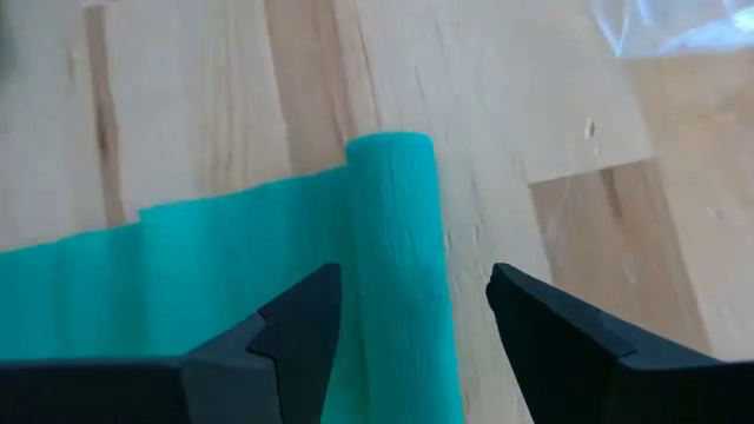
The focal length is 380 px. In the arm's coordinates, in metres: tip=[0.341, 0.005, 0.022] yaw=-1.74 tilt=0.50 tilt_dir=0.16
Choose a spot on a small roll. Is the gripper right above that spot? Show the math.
Small roll: pixel (395, 236)
Going straight down, the gripper lands at: (422, 276)
Gap right in the image ~ -0.008 m
Gap up in the image ~ 0.012 m
Image right, in the arm's axes = (cos(yaw), sin(yaw)) = (cos(-1.74), sin(-1.74)) = (-0.168, -0.986)
Image up, in the arm's axes = (-sin(yaw), cos(yaw)) = (0.986, -0.168)
Move = gap right * image right + gap up * image up = -0.008 * (-0.168, -0.986) + 0.012 * (0.986, -0.168) = (0.013, 0.006) m
Target = tip + move = (0.341, 0.005) + (0.013, 0.006) = (0.354, 0.011) m
Distance to move = sqrt(0.013**2 + 0.006**2) = 0.014 m
Lined up (within 0.02 m)? 0.014 < 0.02, so yes
